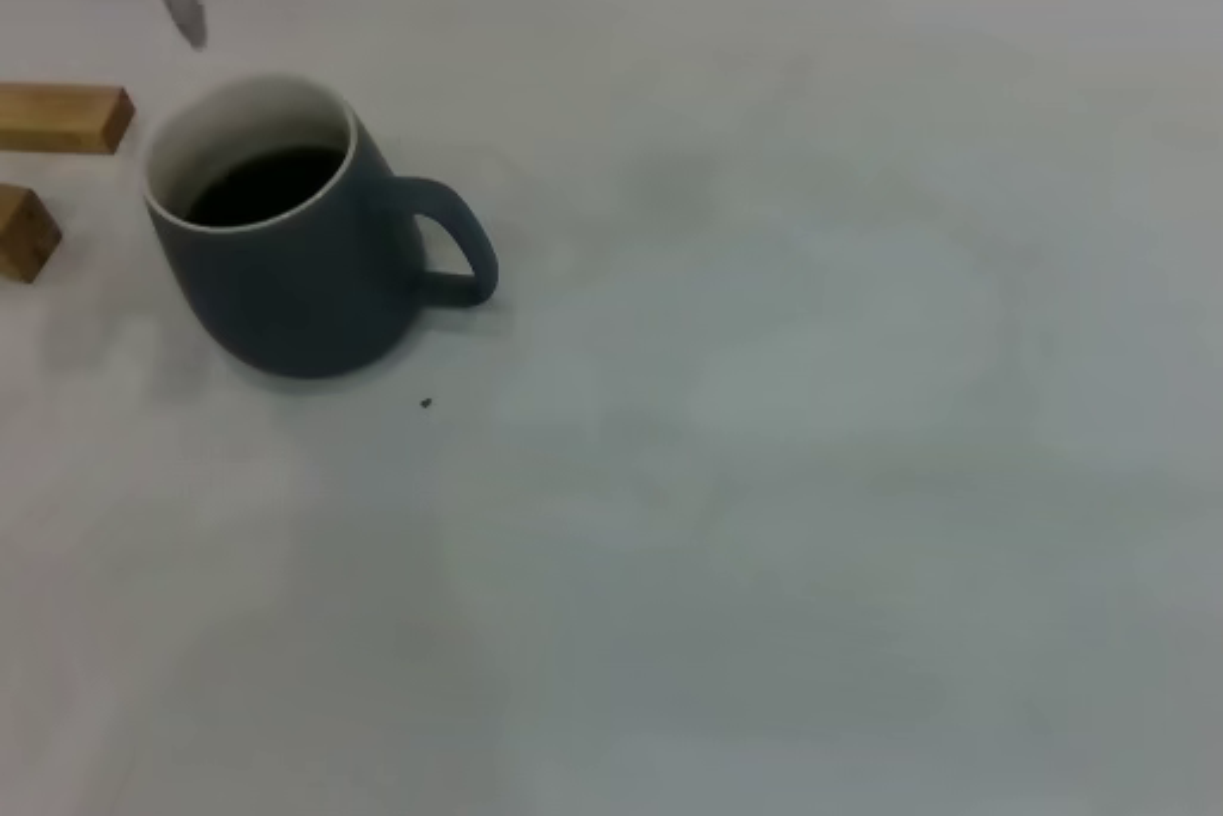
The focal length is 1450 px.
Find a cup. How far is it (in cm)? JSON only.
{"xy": [277, 206], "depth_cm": 58.3}
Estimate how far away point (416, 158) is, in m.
0.665
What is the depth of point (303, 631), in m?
0.547
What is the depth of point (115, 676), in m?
0.541
